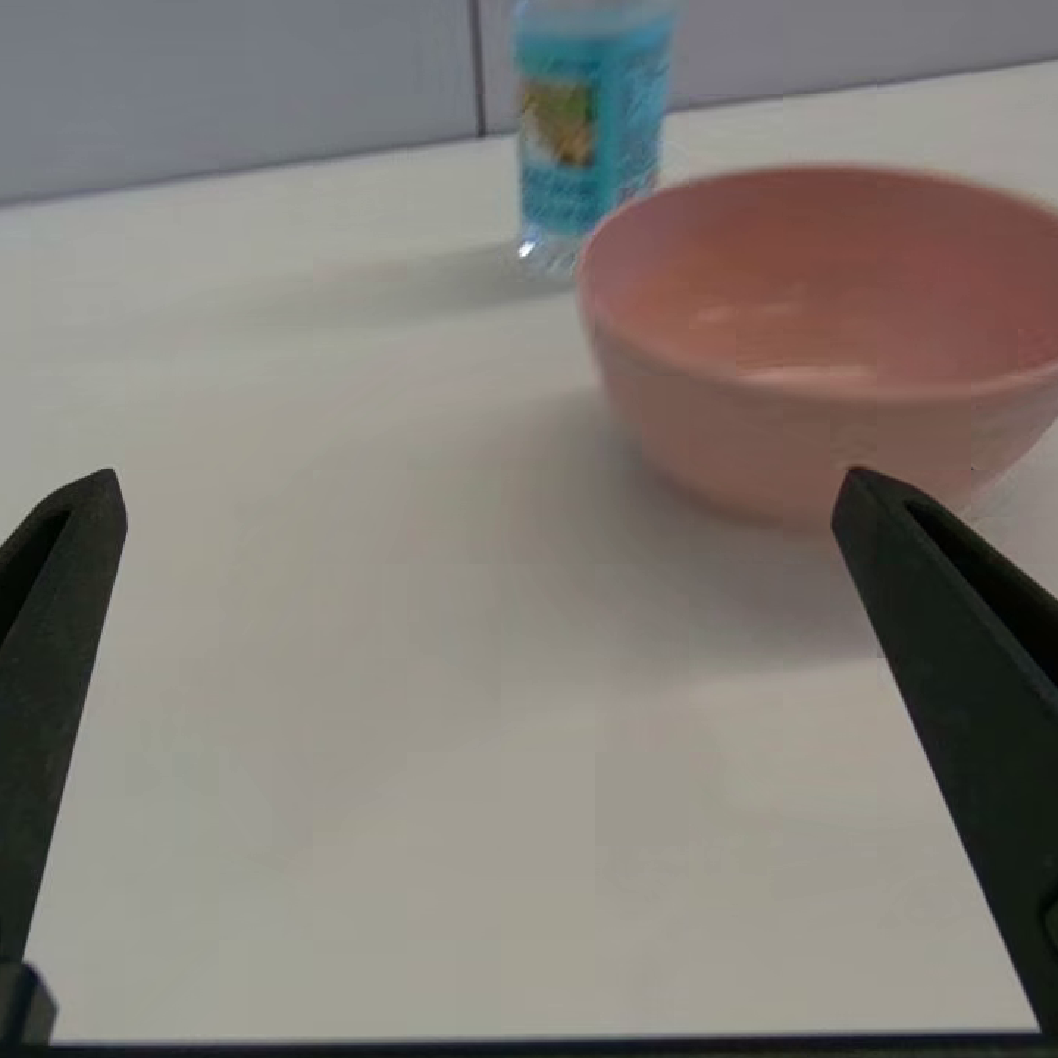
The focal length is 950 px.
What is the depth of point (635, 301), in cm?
32.5
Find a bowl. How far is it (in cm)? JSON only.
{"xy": [854, 318], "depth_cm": 33.6}
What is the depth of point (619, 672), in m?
0.264
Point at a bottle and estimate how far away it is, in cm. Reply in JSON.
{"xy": [587, 41], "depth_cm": 36.8}
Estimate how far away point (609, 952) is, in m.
0.205
